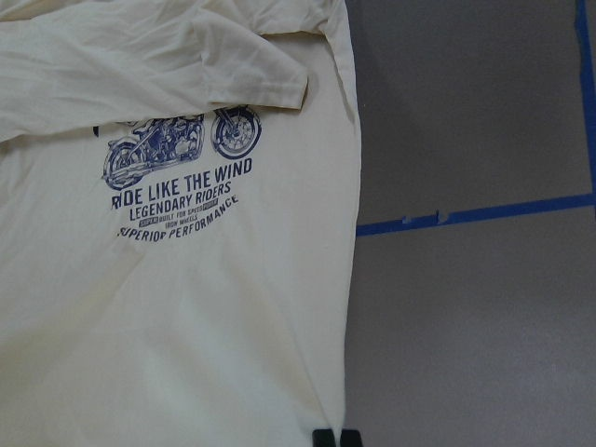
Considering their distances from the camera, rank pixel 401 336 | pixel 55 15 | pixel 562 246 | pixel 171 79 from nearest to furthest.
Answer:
1. pixel 562 246
2. pixel 401 336
3. pixel 171 79
4. pixel 55 15

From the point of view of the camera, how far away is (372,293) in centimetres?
37.8

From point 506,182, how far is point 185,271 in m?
0.285

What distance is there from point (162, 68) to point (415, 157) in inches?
9.85

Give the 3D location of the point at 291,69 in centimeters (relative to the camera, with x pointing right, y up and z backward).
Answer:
(-0.7, 13.0, -36.8)

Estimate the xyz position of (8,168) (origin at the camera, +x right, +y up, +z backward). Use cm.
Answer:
(-31.5, 5.9, -46.5)

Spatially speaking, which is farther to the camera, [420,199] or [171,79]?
[171,79]

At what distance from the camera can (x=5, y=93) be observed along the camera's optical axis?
1.478 ft

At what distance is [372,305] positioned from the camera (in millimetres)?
378

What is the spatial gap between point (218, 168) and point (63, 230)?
183mm

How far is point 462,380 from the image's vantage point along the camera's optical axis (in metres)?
0.358

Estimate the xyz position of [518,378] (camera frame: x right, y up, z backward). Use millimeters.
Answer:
(177, -126, -347)

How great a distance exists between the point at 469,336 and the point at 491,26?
258 mm

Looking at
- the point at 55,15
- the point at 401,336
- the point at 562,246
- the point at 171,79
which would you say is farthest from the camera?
the point at 55,15

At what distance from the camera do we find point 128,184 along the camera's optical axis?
0.424 m

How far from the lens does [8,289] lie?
0.437 m

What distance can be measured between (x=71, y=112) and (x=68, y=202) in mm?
92

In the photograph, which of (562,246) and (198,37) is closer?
(562,246)

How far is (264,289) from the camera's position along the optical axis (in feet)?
1.105

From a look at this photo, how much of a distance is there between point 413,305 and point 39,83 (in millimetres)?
430

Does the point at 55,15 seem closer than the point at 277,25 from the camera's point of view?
No

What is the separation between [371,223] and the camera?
1.268ft

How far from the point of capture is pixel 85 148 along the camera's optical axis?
442mm
